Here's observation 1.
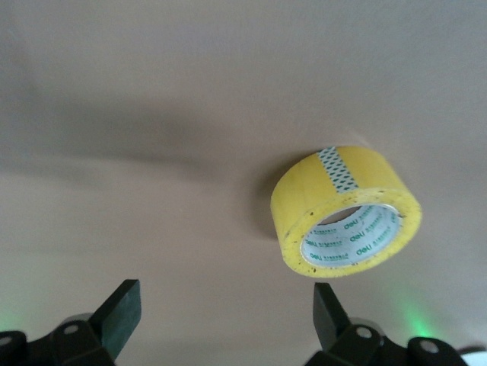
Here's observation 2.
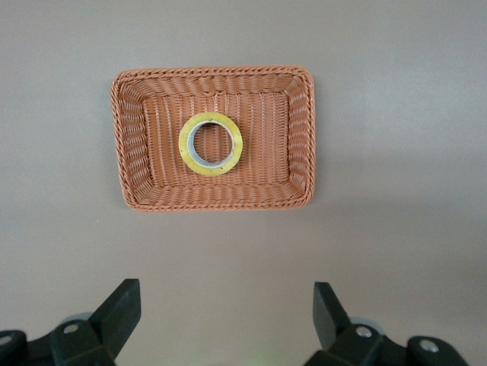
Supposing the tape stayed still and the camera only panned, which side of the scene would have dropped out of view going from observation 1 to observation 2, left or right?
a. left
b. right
a
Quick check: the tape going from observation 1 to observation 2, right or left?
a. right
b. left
b
